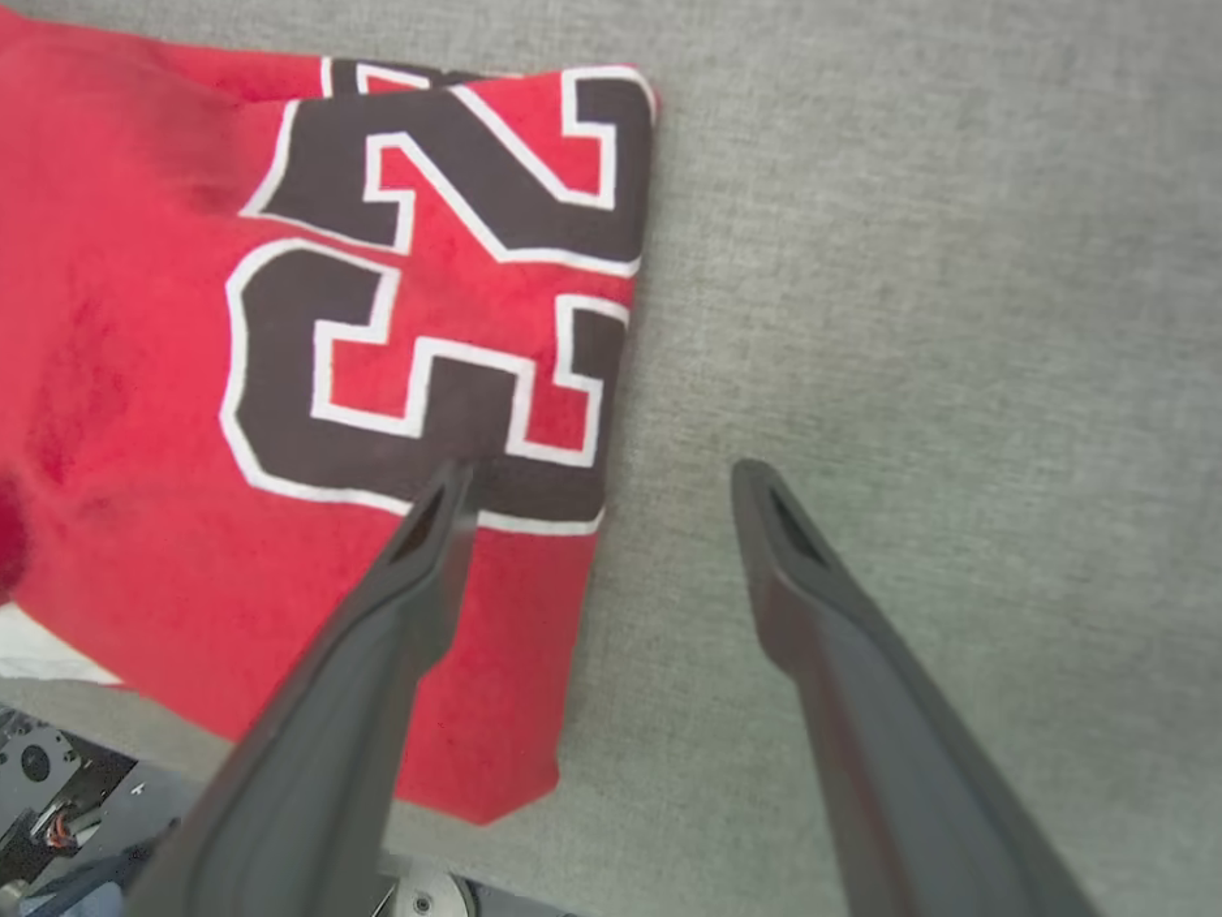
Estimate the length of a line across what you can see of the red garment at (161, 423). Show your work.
Actual size ~ 14.1 cm
Edges: (128, 684), (210, 50)
Size in the image = sqrt((210 - 128)**2 + (684 - 50)**2) = 639 px
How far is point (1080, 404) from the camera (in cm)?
12.3
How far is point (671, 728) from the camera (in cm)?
14.4
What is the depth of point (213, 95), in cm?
12.4
